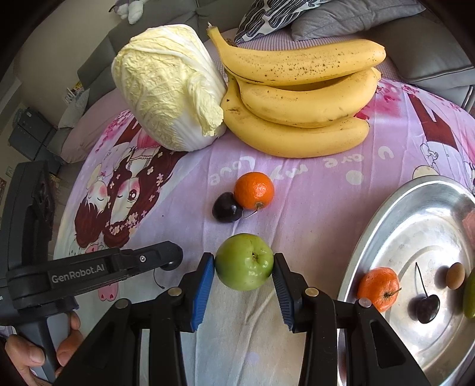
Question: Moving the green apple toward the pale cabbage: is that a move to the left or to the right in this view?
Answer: left

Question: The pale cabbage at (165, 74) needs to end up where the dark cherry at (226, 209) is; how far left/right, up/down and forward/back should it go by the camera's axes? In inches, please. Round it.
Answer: 2 to the right; 4 down; 2 forward

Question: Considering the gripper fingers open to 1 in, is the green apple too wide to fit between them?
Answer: yes

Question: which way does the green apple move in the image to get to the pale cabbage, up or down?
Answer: up

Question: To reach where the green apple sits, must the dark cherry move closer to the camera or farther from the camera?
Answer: closer

